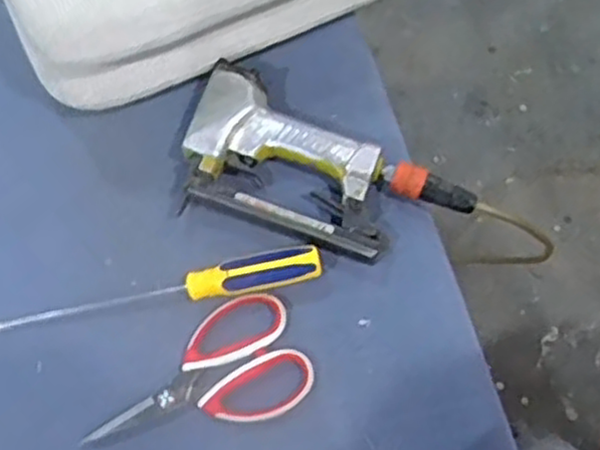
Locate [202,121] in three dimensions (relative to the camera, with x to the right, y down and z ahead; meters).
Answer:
(-0.083, -0.089, 0.630)

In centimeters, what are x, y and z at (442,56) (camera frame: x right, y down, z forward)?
(28.1, -33.2, 145.0)

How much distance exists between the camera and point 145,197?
2.163 ft

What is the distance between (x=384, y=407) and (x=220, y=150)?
25.6 cm

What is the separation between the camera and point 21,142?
2.253 ft

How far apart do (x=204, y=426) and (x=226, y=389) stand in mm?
34

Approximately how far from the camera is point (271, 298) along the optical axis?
0.618 meters

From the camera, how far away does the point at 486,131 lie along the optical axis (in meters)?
1.446

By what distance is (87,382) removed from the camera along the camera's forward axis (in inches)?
24.26

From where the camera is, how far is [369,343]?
618 millimetres

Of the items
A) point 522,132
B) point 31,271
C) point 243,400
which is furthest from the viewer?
point 522,132

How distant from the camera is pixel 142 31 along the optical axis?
573 mm

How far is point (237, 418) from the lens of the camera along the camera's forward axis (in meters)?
0.592

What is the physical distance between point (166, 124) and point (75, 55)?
0.380 ft

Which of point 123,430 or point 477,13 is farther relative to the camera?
point 477,13

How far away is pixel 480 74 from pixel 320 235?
3.145 ft

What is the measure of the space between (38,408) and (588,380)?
3.296 ft

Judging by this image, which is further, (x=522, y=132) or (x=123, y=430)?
(x=522, y=132)

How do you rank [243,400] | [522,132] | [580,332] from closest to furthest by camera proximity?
[243,400], [580,332], [522,132]

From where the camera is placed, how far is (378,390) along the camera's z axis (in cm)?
60.4

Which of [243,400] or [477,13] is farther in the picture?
[477,13]

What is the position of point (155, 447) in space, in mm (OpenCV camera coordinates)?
(-116, 178, 592)

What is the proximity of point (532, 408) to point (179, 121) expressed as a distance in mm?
892
